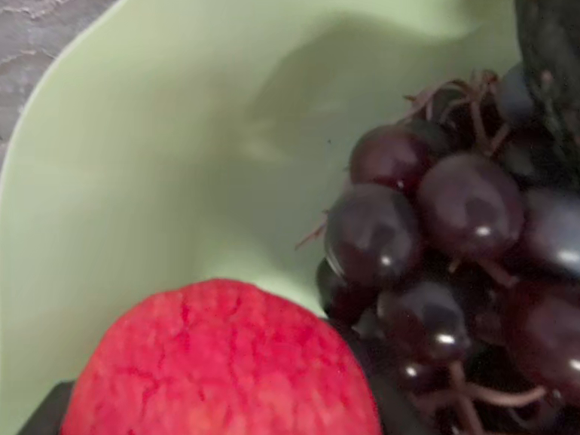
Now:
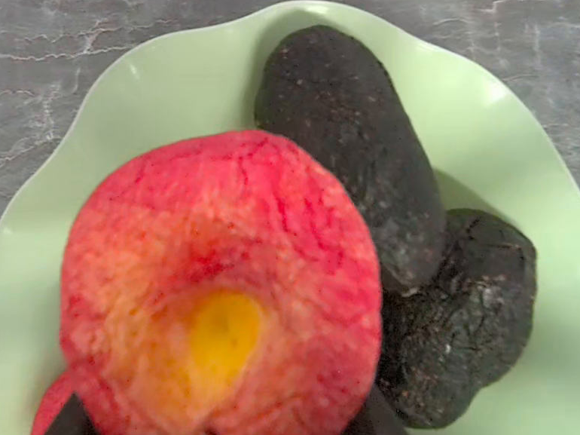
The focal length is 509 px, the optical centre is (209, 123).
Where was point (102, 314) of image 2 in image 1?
moved
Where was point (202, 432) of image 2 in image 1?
moved
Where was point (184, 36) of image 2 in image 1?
out of view
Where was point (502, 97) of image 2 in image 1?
out of view
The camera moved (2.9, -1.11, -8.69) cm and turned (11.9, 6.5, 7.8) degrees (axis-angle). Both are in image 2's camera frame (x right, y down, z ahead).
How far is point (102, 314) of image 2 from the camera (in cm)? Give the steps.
Match in image 1: it moved, so can't triangulate
Estimated depth ≈ 7.2 cm
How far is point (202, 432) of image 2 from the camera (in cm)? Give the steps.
Match in image 1: it moved, so can't triangulate
Estimated depth ≈ 7.0 cm
